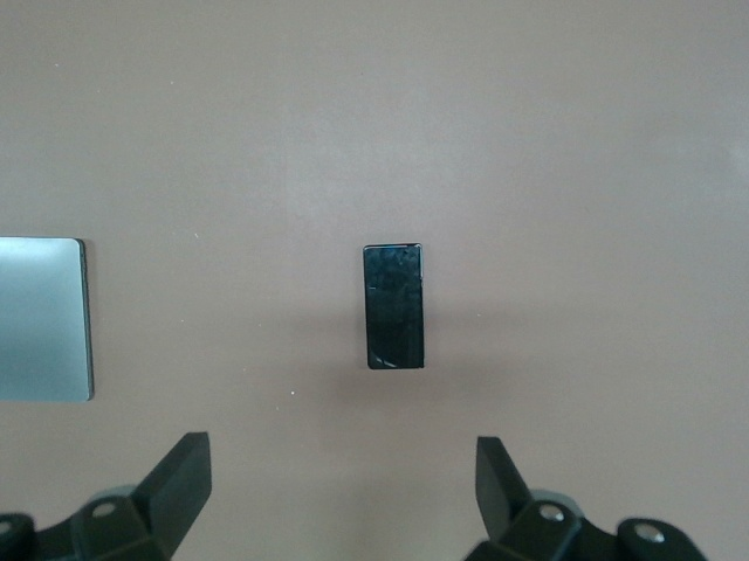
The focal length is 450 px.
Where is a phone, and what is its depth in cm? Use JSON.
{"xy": [393, 271], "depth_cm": 55.7}
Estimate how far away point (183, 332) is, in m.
0.579
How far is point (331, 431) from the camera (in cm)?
59.3
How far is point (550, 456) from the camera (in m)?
0.593
